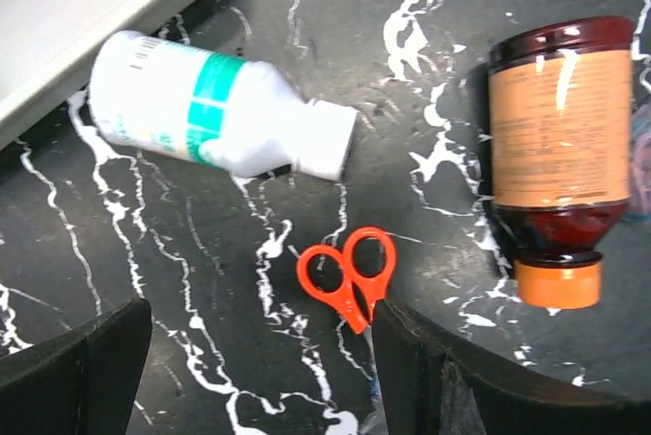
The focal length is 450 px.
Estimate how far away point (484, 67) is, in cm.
18.6
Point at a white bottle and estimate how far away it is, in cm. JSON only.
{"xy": [165, 96], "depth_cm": 16.6}
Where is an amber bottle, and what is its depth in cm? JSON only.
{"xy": [561, 76], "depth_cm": 14.6}
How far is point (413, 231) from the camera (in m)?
0.204
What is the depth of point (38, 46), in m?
0.212
